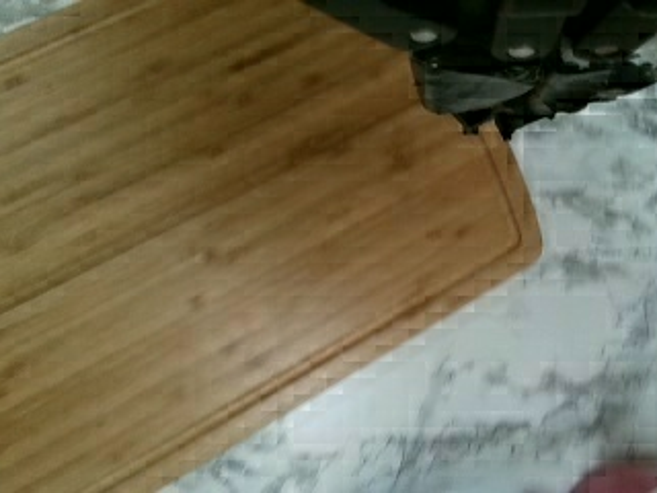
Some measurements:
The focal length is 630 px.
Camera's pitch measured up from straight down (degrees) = 10
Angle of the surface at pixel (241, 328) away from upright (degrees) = 88
